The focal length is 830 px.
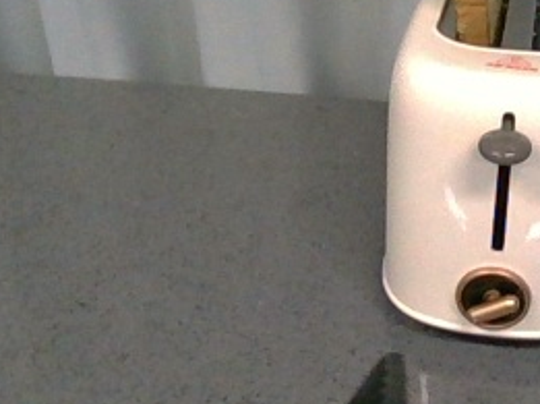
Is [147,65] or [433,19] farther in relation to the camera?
[147,65]

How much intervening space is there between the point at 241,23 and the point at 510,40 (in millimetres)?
364

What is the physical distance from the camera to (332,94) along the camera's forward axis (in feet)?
2.55

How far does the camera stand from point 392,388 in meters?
0.09

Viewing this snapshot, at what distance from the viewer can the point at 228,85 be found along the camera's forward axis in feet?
2.61

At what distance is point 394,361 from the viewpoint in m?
0.10

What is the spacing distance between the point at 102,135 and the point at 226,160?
0.398 ft

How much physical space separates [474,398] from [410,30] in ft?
0.64

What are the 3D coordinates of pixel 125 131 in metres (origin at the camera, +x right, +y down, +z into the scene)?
(-0.119, -0.059, 0.733)

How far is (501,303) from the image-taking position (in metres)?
0.41

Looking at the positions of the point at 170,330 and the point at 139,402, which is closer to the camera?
the point at 139,402

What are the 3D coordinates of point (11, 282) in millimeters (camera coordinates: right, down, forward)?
(-157, 50, 549)

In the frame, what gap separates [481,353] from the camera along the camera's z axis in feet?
1.47

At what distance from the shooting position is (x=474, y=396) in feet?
1.38

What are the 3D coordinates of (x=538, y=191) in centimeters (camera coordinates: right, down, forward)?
(12.8, -0.5, 38.0)

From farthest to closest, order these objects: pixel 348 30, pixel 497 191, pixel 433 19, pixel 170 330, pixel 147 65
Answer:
1. pixel 147 65
2. pixel 348 30
3. pixel 170 330
4. pixel 433 19
5. pixel 497 191

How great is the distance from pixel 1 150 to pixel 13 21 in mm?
181

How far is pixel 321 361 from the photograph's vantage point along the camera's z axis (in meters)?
0.46

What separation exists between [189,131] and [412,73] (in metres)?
0.36

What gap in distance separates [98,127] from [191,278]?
253 mm

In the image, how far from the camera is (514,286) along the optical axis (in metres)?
0.41

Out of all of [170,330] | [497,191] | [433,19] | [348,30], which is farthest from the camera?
[348,30]

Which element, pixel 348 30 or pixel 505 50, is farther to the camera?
pixel 348 30
